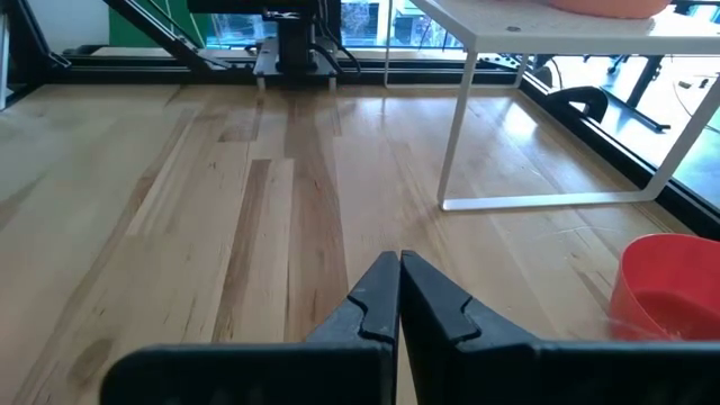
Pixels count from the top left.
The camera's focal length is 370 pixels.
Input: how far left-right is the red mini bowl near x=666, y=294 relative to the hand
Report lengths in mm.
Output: right: 206 mm
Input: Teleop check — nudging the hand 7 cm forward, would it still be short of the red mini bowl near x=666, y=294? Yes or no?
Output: yes
